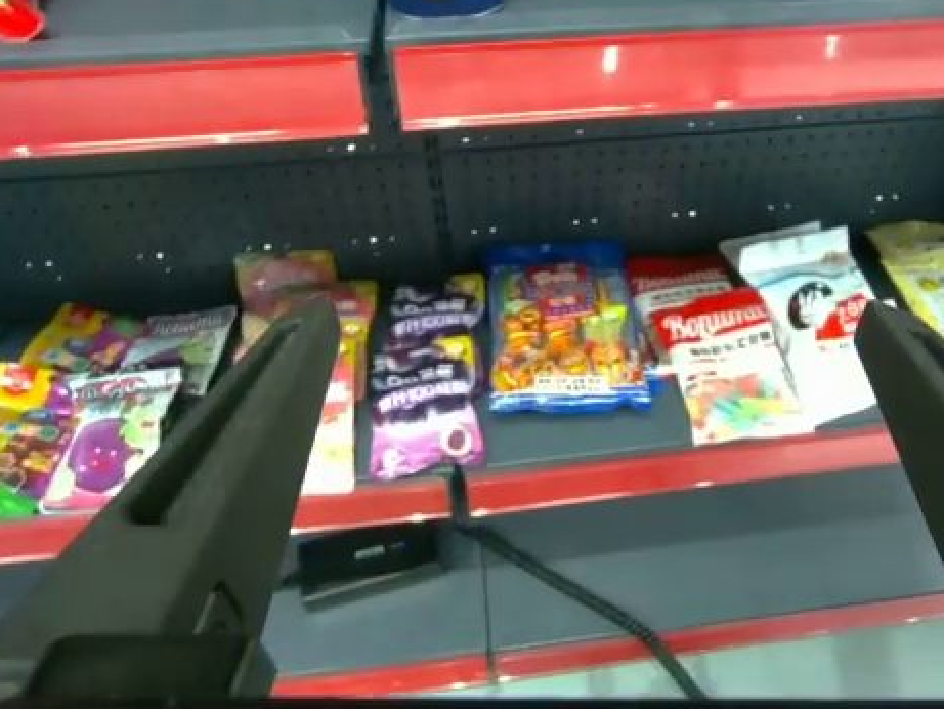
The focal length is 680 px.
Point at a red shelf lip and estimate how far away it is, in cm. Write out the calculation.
Location: (508, 82)
Edge pixels: (800, 27), (804, 105)
Size in pixels = √((804 − 800)² + (105 − 27)²) = 78 px
Real size ≈ 3.9 cm
Distance from the camera = focal length × real size ÷ size in pixels = 680 × 3.9 ÷ 78 = 34.0 cm
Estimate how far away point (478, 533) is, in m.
1.003
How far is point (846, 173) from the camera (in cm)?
80.0
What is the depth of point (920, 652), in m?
1.014
